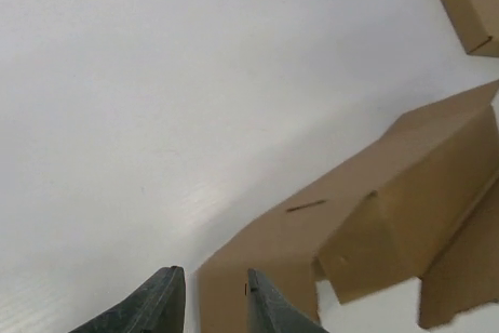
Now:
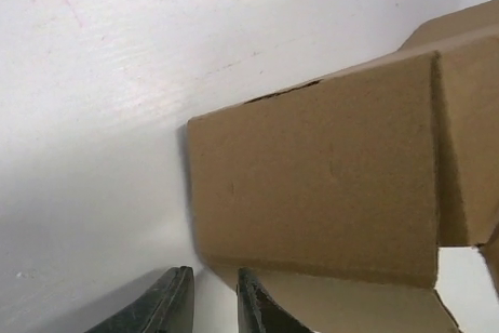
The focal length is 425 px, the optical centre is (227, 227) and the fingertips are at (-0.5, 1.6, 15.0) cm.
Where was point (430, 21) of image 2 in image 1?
[406, 113]
